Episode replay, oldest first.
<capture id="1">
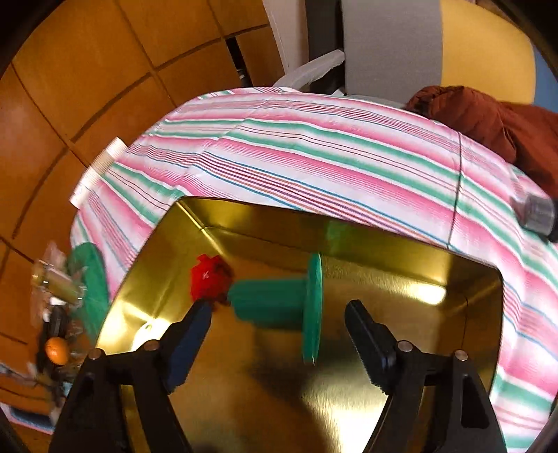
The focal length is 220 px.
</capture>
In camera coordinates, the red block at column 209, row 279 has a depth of 16.9 centimetres.
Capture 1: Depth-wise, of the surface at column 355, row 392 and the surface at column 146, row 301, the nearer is the surface at column 355, row 392.
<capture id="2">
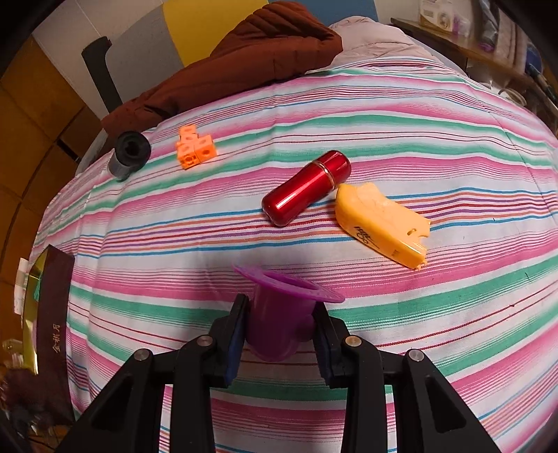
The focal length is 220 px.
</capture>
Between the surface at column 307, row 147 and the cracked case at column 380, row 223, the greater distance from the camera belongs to the surface at column 307, row 147.
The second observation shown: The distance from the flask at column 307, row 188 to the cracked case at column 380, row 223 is 5.4 centimetres.
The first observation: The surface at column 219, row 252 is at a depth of 20.2 centimetres.
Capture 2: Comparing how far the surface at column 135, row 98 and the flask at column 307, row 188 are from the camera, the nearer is the flask at column 307, row 188.
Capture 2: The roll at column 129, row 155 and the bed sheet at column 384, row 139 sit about 30.7 centimetres from each other.
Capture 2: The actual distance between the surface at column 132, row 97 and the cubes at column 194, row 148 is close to 91.1 centimetres.
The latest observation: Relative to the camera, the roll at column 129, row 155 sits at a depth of 22.1 centimetres.
